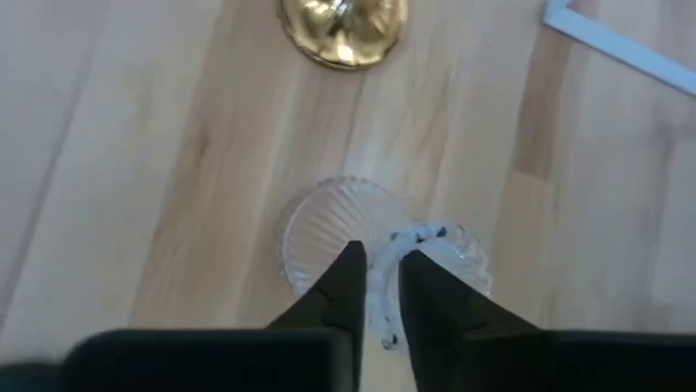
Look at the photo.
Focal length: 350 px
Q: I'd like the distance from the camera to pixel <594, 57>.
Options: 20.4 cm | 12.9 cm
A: 20.4 cm
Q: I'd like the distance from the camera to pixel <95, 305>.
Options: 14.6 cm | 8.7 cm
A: 14.6 cm
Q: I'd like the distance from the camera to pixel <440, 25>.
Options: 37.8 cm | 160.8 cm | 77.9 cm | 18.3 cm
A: 18.3 cm
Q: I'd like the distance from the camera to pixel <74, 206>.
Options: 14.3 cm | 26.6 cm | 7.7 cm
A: 14.3 cm
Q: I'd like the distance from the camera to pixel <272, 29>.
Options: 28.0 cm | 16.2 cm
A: 16.2 cm
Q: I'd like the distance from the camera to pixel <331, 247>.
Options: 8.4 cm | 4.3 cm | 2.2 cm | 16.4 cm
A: 16.4 cm
